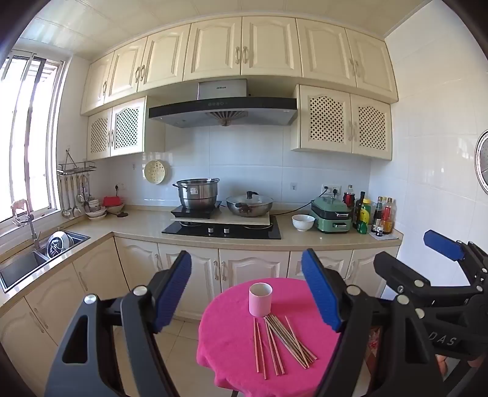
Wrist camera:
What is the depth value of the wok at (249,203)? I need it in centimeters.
118.2 centimeters.
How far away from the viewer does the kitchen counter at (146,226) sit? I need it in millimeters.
1247 millimeters.
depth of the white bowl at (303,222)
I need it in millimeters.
1154 millimeters.
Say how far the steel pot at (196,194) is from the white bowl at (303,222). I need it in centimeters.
70.6 centimeters.
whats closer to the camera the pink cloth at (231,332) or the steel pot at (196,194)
The pink cloth.
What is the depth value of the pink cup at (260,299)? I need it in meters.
0.577 meters.
